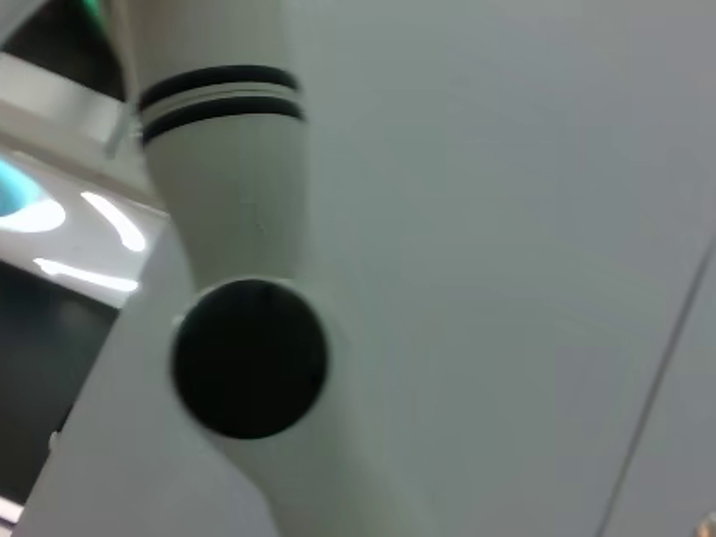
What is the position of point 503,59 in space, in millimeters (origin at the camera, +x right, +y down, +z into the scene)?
(107, -154, 779)

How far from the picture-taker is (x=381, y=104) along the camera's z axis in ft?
2.534

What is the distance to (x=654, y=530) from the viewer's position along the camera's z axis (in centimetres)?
69.4

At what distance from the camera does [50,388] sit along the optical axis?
13.498 ft

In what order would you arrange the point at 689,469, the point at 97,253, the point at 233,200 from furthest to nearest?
the point at 97,253
the point at 689,469
the point at 233,200

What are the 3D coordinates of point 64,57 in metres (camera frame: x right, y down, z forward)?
(-1.021, -0.732, 3.678)

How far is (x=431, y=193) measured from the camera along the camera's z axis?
2.470 feet

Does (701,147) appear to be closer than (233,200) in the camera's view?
No

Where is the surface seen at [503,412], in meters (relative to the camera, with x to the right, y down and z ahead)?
(0.100, 0.099, 0.713)

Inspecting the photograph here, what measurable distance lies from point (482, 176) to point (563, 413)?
0.179 m

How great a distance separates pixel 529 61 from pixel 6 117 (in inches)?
128.71

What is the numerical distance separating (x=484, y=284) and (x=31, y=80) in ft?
10.954

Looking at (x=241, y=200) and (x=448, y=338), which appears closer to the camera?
(x=241, y=200)

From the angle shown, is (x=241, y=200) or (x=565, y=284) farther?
(x=565, y=284)

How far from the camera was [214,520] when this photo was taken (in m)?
0.698

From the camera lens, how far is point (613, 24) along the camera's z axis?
2.568 feet

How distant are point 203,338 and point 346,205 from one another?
0.421 m

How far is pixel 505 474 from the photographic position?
0.703 meters

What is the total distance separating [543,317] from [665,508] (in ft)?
0.497

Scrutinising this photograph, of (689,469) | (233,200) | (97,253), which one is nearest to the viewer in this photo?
(233,200)

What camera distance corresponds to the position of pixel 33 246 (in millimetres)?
3854

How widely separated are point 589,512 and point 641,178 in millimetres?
239

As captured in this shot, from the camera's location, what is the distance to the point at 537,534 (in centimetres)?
69.4
